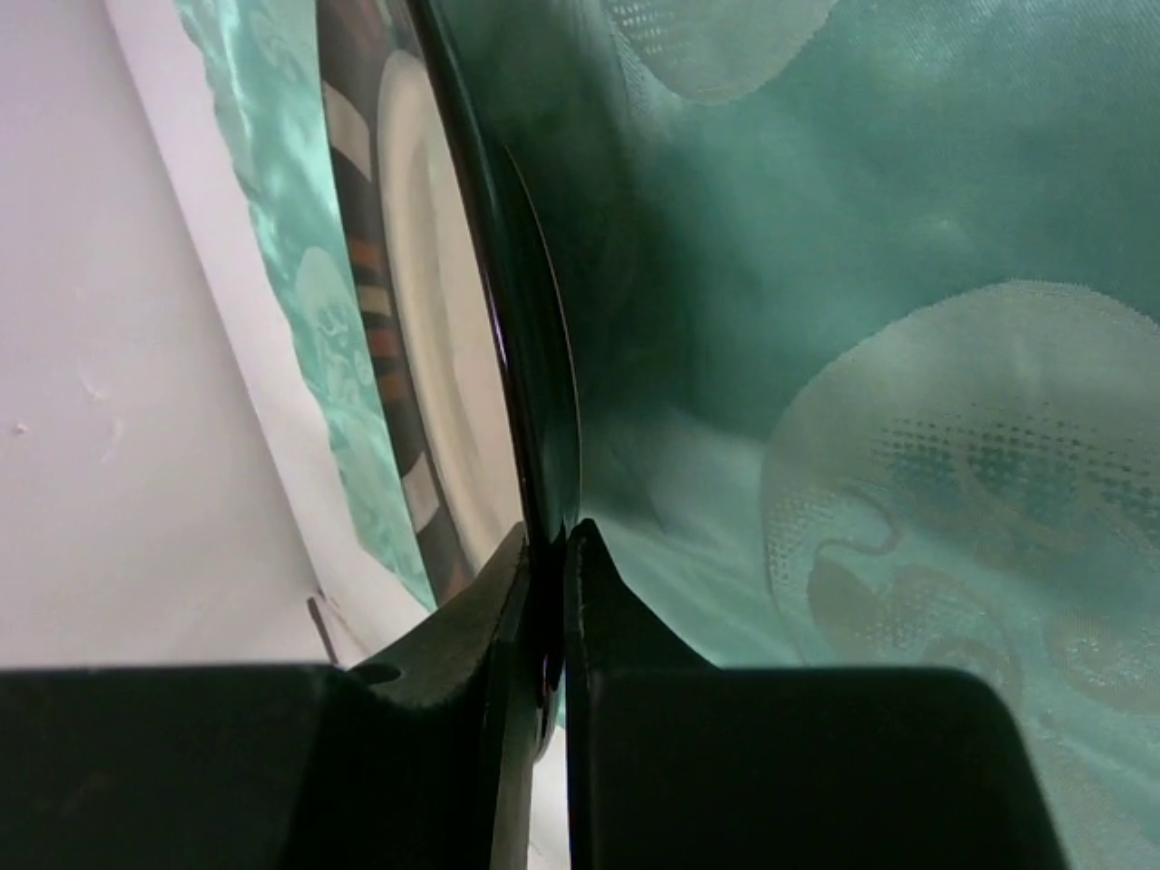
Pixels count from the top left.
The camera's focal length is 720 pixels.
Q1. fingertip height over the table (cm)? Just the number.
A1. 4.5

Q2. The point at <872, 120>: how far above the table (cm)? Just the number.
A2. 0.0

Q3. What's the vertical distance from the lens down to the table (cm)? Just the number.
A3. 11.0

